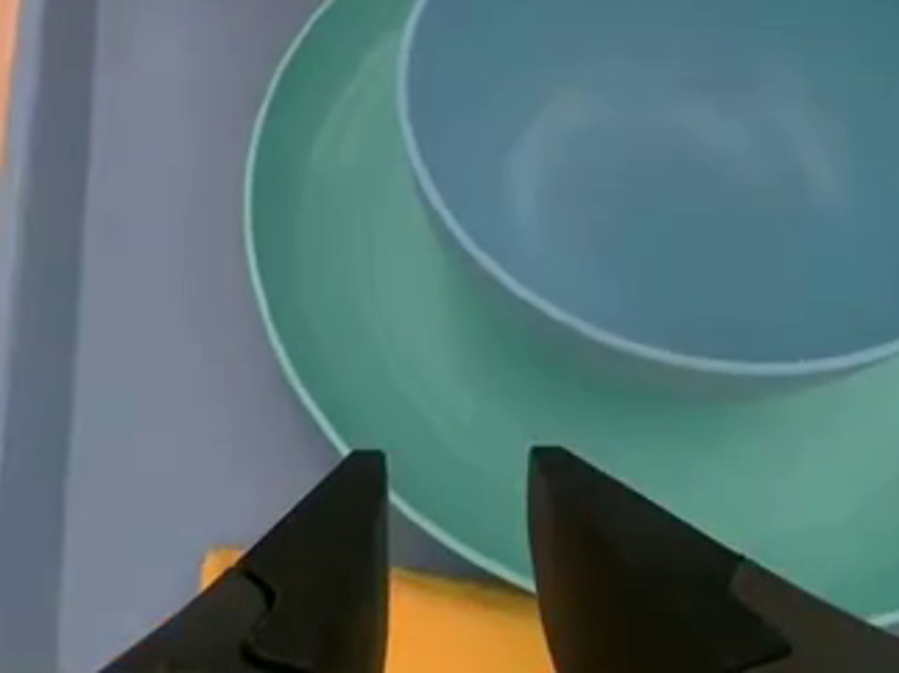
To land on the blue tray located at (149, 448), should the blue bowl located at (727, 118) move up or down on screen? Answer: down
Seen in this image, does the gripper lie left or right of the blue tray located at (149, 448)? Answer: right
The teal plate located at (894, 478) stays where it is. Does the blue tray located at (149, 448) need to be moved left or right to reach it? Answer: right
